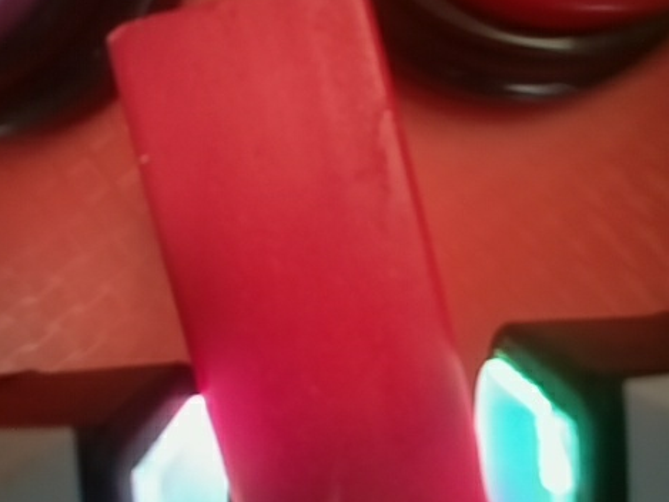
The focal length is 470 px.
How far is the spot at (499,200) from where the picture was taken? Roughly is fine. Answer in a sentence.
The camera's distance to the spot at (499,200) comes out to 102 mm.
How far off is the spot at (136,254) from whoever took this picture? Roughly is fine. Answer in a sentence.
The picture puts the spot at (136,254) at a depth of 106 mm.
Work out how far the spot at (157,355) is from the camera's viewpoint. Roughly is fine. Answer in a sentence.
The spot at (157,355) sits 109 mm from the camera.
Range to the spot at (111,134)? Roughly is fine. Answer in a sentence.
The spot at (111,134) sits 101 mm from the camera.
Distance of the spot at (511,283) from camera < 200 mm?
Yep.
